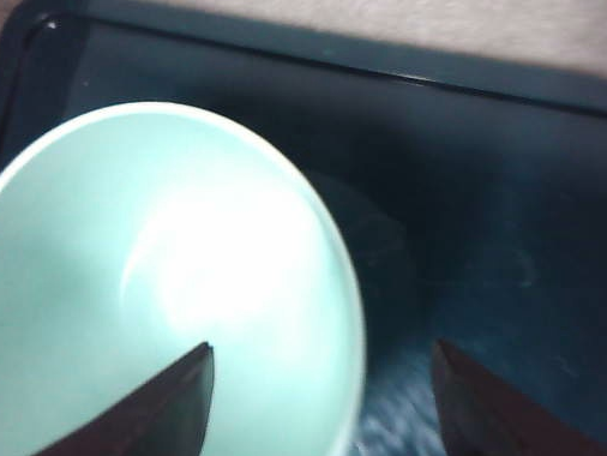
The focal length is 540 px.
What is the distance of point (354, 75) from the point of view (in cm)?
18.7

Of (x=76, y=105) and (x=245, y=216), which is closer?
(x=245, y=216)

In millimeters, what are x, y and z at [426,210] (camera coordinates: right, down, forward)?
(40, -6, 176)

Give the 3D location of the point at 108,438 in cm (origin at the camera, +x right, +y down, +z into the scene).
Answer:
(-2.9, 3.2, 8.2)

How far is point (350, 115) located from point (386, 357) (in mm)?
82

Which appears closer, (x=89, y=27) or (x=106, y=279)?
(x=106, y=279)

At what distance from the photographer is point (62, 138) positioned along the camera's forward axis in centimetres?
15.9

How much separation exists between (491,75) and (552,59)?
0.068 ft

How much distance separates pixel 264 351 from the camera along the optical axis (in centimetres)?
18.8

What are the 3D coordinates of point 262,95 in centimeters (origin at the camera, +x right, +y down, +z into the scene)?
(-1.5, -4.8, 19.6)

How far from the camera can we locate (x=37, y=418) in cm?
16.7

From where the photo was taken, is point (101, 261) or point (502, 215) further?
point (101, 261)

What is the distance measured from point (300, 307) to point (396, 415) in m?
0.047

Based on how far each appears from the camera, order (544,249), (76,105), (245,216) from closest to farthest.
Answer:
(544,249) < (245,216) < (76,105)

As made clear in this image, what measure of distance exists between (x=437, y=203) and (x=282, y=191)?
0.051 metres

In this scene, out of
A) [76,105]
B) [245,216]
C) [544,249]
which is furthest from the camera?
[76,105]

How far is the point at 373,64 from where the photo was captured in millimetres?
182

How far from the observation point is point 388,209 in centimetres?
18.0

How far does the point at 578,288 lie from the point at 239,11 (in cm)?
15.2

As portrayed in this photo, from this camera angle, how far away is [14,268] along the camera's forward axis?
0.169 m

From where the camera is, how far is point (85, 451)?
0.079 meters

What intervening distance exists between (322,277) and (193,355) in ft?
0.232

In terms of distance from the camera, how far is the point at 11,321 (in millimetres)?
169
